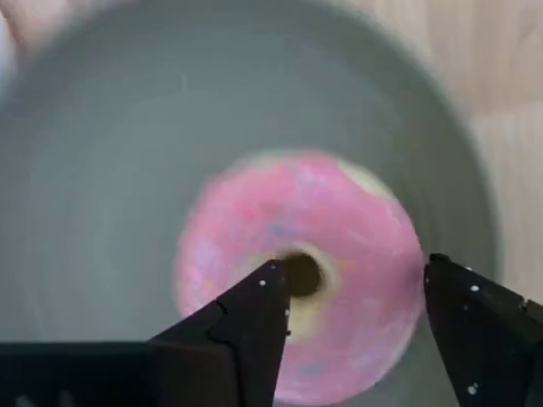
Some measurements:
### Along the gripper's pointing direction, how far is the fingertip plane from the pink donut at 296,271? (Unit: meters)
0.009 metres

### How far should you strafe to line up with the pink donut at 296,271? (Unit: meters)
0.019 metres to the left

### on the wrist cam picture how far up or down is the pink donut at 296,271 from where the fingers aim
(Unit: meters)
0.007 metres down

